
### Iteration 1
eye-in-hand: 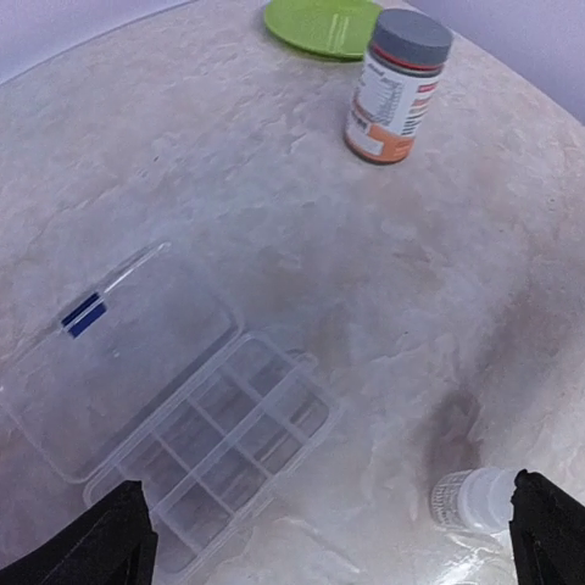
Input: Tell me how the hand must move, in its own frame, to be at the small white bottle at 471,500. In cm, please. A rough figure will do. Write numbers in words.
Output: right by six centimetres, down by seven centimetres, forward by five centimetres

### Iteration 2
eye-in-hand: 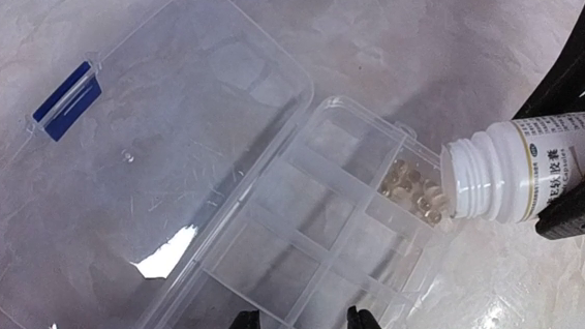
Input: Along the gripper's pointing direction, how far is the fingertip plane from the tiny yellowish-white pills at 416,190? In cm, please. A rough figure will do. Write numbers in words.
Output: five centimetres
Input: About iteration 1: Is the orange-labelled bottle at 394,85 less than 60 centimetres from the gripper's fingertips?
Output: yes

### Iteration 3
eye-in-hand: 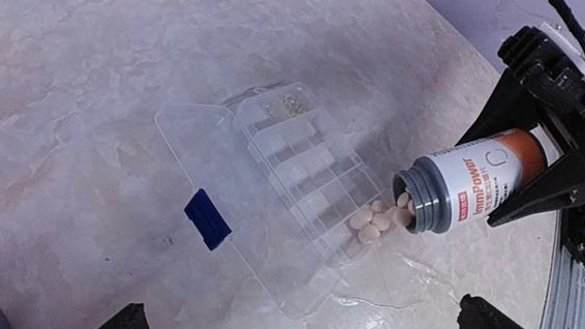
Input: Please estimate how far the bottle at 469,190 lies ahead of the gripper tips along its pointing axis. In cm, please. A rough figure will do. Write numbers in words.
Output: eleven centimetres
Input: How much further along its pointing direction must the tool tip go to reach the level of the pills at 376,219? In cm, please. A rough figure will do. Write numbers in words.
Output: fourteen centimetres
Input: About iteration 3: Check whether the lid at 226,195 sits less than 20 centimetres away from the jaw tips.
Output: yes
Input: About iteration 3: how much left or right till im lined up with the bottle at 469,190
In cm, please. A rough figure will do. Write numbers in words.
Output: right by ten centimetres
